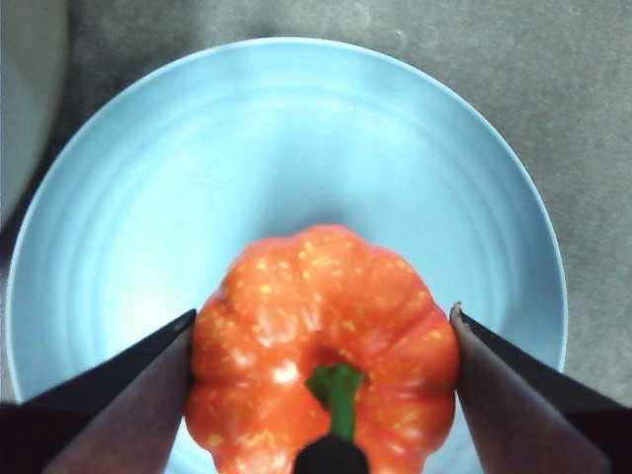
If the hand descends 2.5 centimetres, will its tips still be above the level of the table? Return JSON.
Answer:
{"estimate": true}
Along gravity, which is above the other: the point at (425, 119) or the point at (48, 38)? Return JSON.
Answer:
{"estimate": "point at (48, 38)"}
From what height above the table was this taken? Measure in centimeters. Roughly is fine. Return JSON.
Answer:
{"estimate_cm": 19}
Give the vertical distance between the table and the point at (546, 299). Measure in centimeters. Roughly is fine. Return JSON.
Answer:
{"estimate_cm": 2}
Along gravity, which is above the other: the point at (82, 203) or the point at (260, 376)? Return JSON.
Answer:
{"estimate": "point at (260, 376)"}
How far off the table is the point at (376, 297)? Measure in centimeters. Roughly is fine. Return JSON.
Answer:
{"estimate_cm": 8}
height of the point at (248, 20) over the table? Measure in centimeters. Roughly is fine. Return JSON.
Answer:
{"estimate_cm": 0}
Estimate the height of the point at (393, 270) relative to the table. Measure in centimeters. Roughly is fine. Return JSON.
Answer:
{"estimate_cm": 7}
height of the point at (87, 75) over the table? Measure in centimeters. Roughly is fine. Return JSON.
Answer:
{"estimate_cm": 0}
